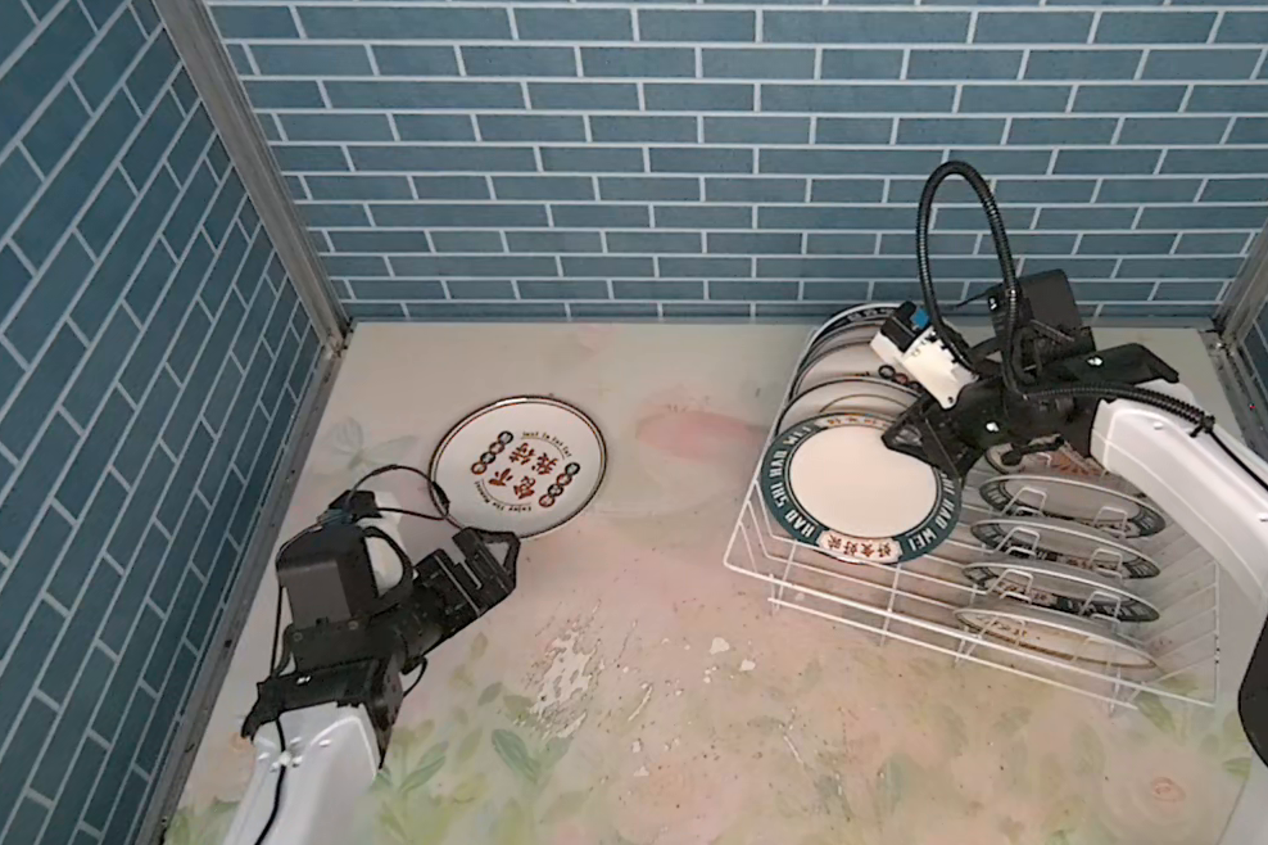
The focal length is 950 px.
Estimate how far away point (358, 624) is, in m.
0.660
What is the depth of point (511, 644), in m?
0.947
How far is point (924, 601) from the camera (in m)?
0.968
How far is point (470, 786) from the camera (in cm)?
86.2
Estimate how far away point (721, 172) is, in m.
1.095
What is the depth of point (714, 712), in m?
0.909
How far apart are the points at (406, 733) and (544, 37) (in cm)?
69.9
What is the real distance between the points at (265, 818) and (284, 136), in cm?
80.4
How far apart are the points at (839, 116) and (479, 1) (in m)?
0.390
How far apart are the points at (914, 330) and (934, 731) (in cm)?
38.7
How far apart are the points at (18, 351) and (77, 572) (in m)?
0.195
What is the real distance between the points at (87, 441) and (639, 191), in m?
0.605
